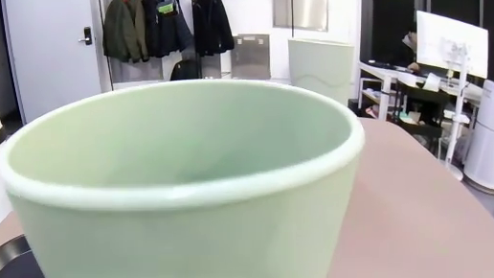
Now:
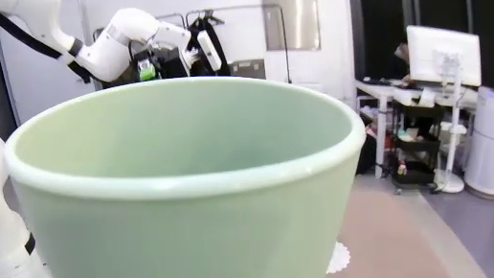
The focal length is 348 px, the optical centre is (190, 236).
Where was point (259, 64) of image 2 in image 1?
[264, 39]
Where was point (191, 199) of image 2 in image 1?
moved
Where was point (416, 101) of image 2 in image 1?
[421, 85]
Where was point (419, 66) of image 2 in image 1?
[426, 51]
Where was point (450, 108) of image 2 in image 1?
[454, 98]
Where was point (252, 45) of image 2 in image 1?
[258, 20]
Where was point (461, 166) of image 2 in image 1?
[461, 159]
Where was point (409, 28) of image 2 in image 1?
[419, 13]
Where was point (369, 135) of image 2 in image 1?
[370, 115]
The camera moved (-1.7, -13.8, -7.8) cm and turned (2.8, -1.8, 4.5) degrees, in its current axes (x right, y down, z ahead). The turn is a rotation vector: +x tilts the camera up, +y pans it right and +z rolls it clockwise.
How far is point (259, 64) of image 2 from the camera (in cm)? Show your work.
In image 1: (264, 39)
Lens distortion: too large to triangulate
Depth ≈ 343.5 cm
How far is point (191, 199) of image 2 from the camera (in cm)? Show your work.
In image 1: it moved, so can't triangulate
Depth ≈ 5.1 cm
